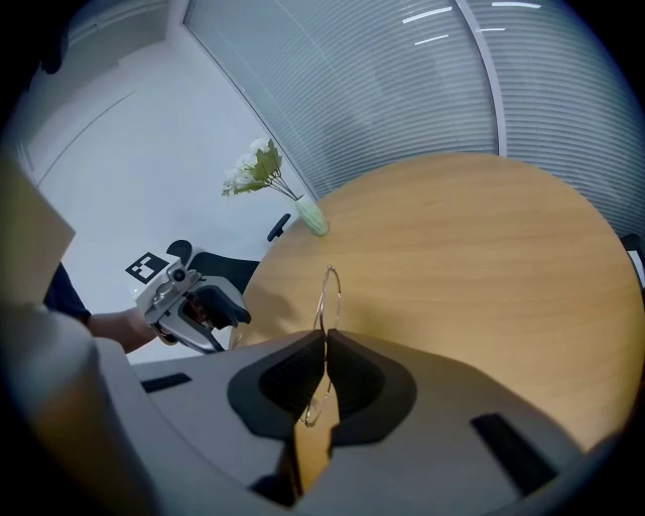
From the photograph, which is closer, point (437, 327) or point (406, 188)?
point (437, 327)

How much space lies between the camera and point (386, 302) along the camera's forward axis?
0.220 m

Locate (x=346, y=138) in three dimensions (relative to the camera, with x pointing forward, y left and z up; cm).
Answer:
(62.8, -10.5, 57.0)

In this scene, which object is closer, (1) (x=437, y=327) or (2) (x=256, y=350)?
(2) (x=256, y=350)

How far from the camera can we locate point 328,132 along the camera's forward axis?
2.108ft

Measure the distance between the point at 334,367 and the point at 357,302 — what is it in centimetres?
16.4

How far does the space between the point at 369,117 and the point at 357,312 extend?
73.5 cm

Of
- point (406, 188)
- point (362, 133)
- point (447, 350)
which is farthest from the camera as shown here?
point (362, 133)

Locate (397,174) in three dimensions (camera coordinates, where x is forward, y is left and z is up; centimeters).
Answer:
(46.0, -25.2, 28.1)

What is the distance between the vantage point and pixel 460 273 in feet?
0.588

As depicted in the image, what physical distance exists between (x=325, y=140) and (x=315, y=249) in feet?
2.135

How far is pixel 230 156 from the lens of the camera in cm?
80.1

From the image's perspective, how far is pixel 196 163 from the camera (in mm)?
678

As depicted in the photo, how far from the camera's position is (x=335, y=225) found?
44.8 cm

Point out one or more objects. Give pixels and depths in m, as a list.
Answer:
- flowers (263, 169): 0.275 m

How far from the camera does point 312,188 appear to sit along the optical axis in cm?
106.0

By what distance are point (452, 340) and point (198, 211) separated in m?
1.164

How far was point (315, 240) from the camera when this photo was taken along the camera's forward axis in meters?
0.449
